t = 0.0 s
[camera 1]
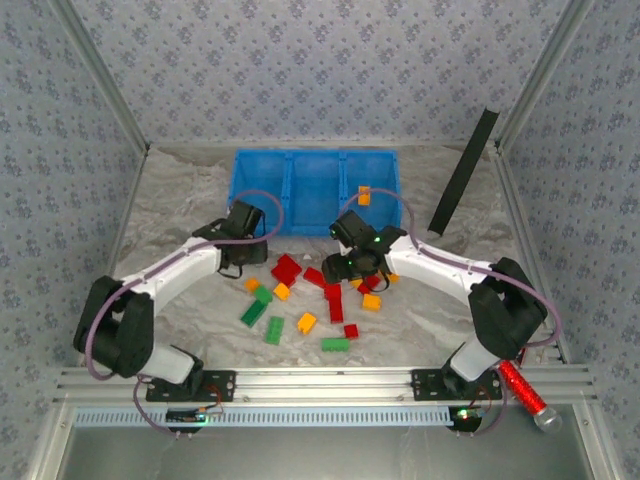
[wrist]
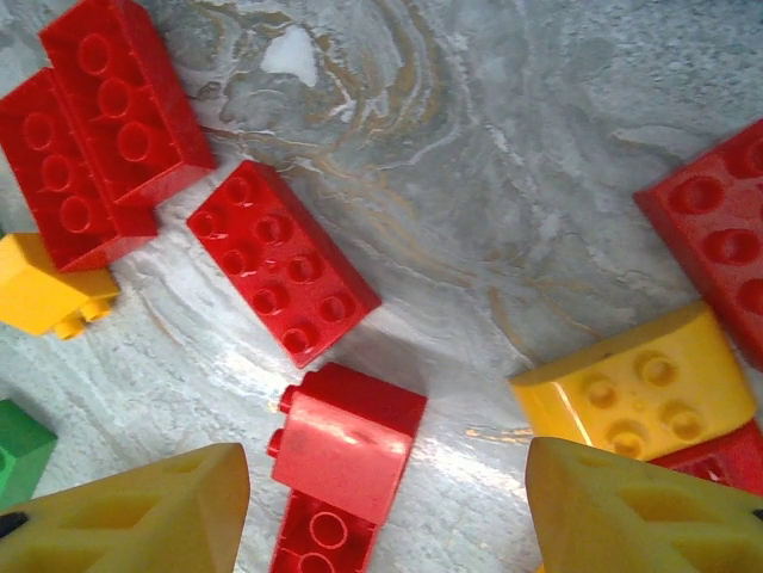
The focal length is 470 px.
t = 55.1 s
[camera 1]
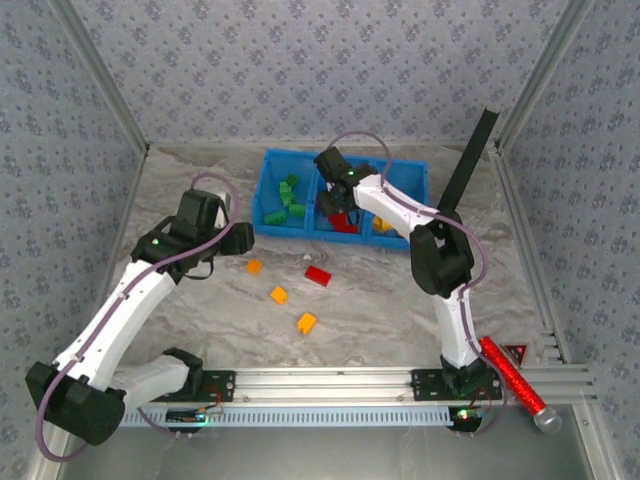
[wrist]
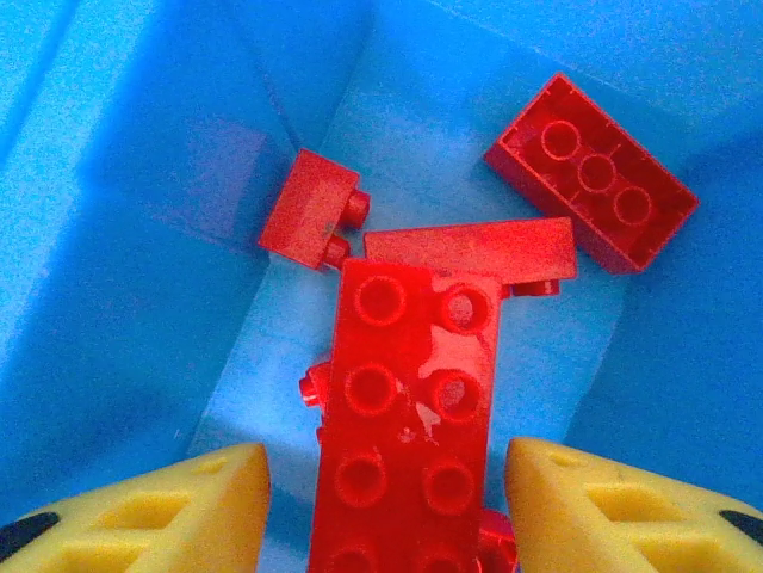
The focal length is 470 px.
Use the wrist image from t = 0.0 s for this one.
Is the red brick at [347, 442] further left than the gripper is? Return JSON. {"result": true}
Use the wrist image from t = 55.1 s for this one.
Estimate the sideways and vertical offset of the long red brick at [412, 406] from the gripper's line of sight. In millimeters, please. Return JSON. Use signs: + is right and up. {"right_mm": 4, "up_mm": 17}
